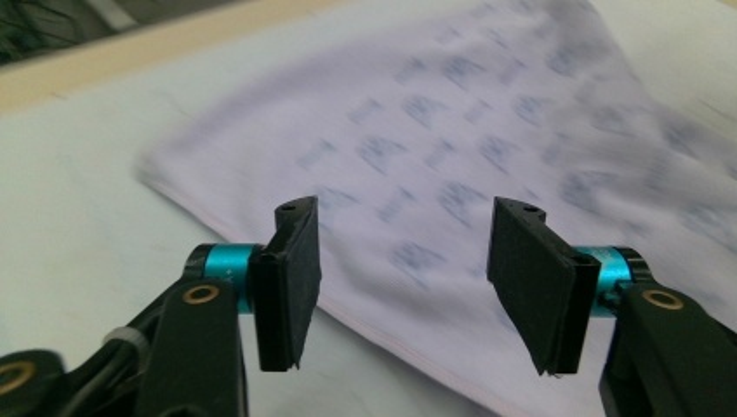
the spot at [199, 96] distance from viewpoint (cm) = 25.9
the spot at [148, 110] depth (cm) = 24.8
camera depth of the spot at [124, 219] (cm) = 20.2
